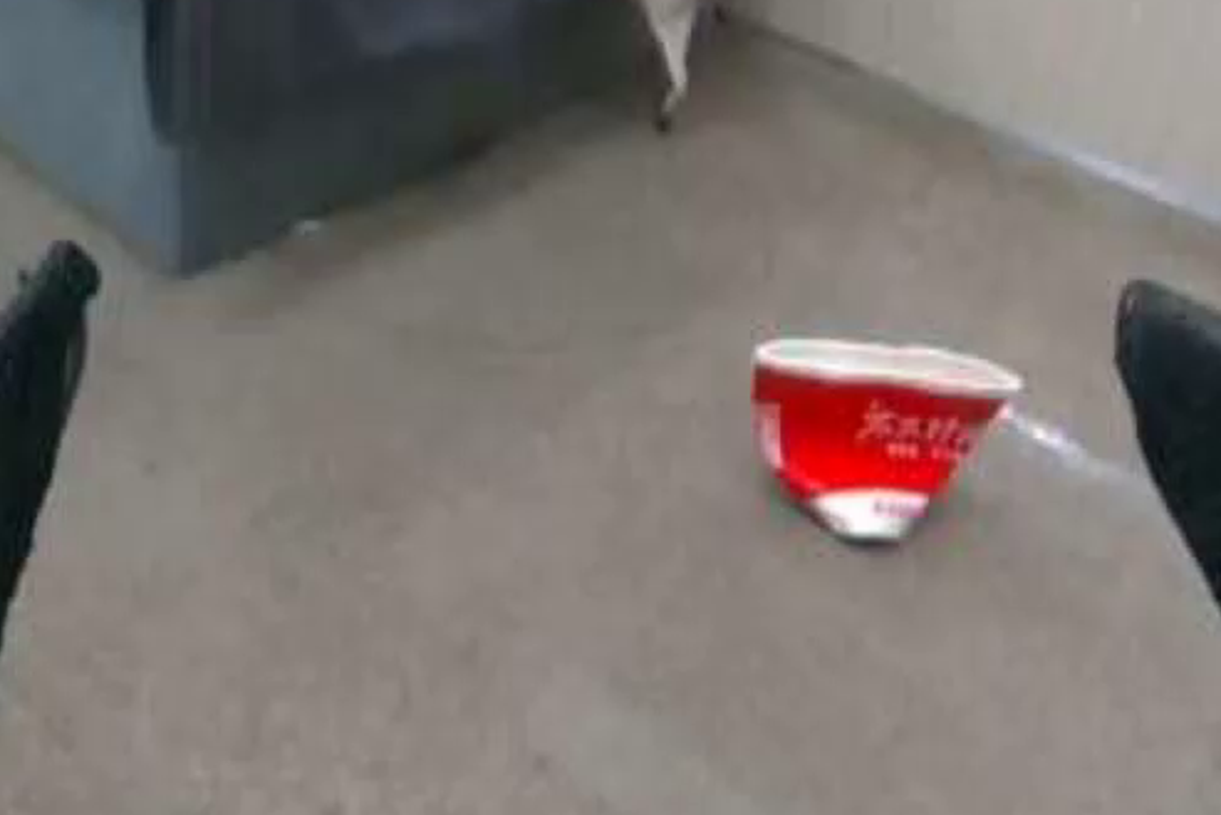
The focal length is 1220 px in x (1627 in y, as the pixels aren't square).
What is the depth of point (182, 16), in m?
0.71
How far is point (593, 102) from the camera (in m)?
1.17
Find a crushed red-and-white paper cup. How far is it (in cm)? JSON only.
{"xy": [882, 429], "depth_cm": 71.8}
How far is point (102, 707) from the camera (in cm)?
58.0
